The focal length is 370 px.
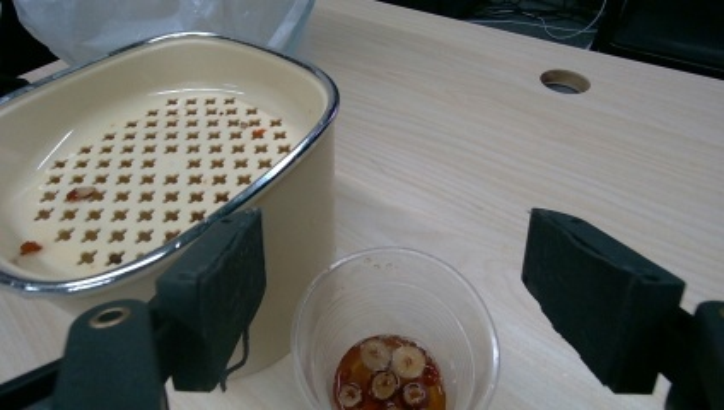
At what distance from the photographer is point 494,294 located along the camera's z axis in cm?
23.5

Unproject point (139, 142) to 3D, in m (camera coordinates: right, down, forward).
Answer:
(-0.111, -0.031, 0.185)

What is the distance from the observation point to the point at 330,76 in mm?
419

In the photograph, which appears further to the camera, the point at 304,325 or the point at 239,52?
the point at 239,52

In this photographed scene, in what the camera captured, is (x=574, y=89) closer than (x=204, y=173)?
No

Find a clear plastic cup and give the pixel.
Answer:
(393, 328)

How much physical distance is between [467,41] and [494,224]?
0.948 ft

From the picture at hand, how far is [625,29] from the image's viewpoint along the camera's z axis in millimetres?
904

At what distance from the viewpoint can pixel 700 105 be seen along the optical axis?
1.170 ft

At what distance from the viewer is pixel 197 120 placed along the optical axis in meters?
0.196

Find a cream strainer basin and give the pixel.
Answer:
(320, 195)

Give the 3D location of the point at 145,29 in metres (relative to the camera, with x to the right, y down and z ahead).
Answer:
(-0.148, -0.120, 0.253)

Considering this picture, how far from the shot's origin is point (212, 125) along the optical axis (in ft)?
0.646

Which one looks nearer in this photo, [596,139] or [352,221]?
[352,221]

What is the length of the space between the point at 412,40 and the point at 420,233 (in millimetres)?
303

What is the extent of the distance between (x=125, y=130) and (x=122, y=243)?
7.7 centimetres

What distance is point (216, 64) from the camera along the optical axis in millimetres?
208

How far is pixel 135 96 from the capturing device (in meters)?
0.204

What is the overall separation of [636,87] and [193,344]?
467mm
